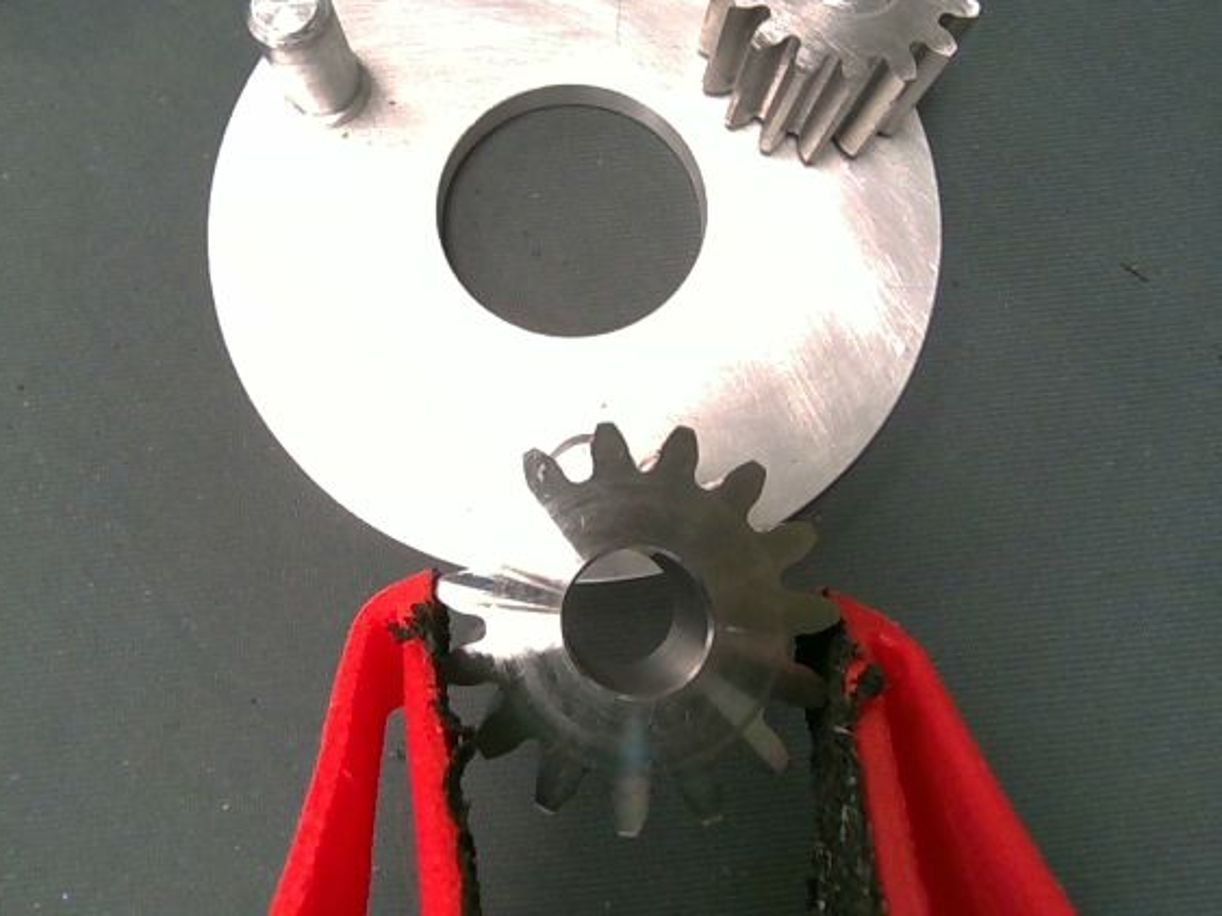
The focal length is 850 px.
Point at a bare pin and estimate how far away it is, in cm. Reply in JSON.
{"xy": [304, 48], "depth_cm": 13.6}
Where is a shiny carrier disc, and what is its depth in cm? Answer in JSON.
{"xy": [346, 350], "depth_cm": 15.1}
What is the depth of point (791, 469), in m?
0.15
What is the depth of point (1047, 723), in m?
0.15
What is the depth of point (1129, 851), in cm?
14.3
